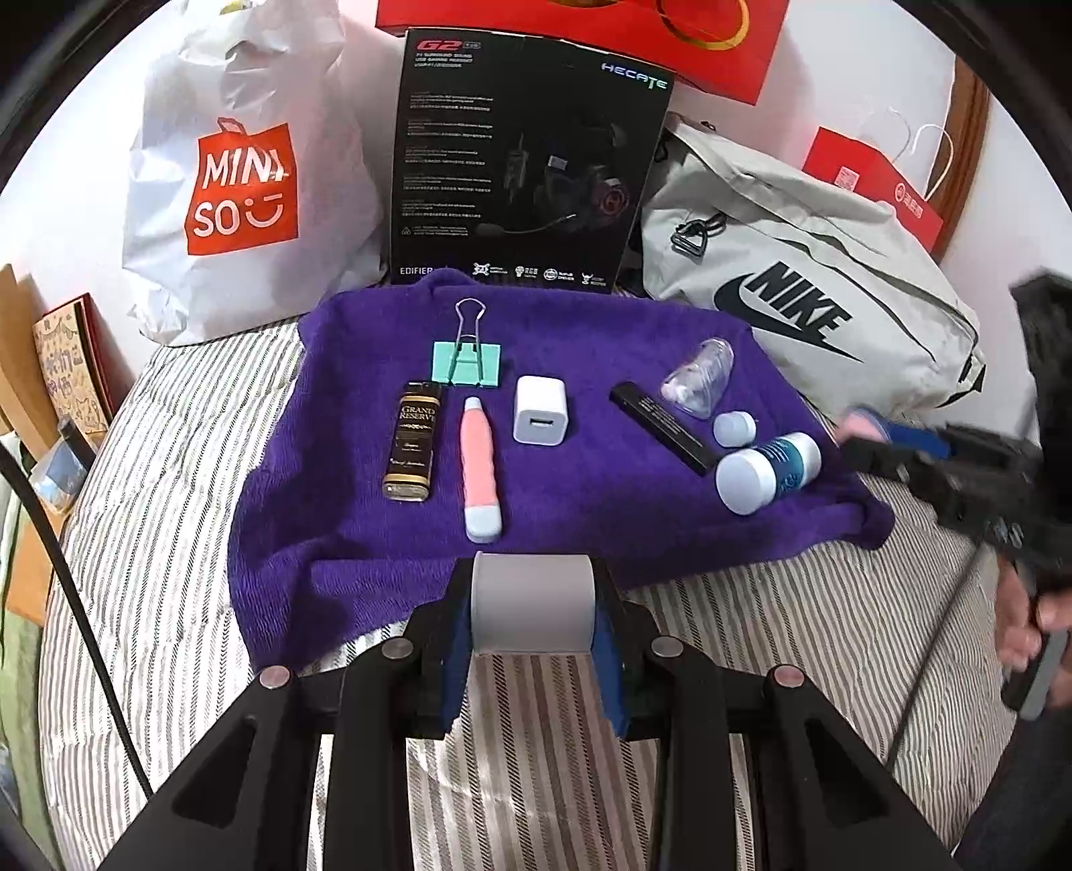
Q: In a per-half count of items, which half's total, right or left, does the purple towel located at (329, 561) not add to?
A: right
Q: Would the white cube charger take up less of the picture if it were relocated to the white cylinder located at (530, 603)'s position?
A: no
